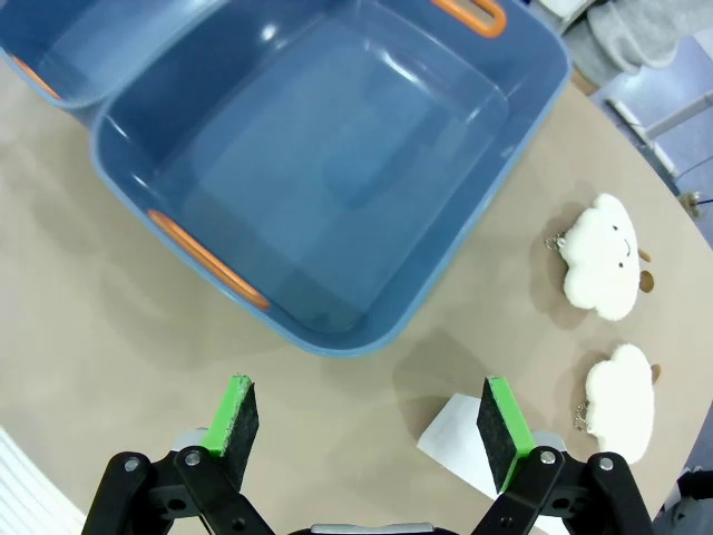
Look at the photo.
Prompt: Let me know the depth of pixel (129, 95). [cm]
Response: 19.0 cm from the camera.

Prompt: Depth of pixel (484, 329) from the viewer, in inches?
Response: I'd say 11.3 in.

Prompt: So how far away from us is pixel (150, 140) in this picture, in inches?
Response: 9.3 in from the camera.

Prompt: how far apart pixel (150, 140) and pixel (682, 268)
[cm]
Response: 49.0 cm or so.

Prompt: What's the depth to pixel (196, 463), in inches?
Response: Roughly 3.4 in.

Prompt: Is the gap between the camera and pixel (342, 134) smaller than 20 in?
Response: yes

